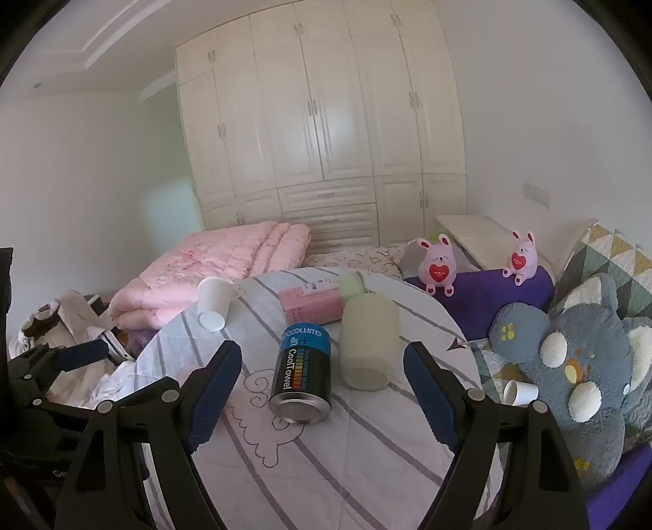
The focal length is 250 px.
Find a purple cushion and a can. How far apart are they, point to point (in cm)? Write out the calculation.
Purple cushion: pixel (483, 293), depth ≈ 62.6 cm
Can: pixel (300, 398), depth ≈ 21.8 cm
Offset in the image plane ≈ 49.9 cm
Depth offset = 62.6 - 21.8 = 40.8 cm
Total distance = sqrt(offset in the image plane^2 + depth offset^2) = sqrt(49.9^2 + 40.8^2) = 64.5 cm
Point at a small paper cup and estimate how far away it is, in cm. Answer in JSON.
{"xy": [517, 394], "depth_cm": 42.1}
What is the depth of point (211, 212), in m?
2.12
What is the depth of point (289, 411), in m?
0.23
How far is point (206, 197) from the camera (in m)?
2.05
